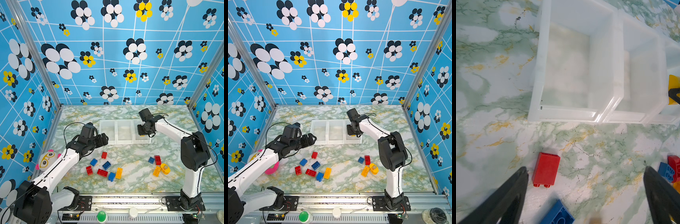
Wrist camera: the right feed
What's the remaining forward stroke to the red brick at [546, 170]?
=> around 0.071 metres
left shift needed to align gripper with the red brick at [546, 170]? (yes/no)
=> yes
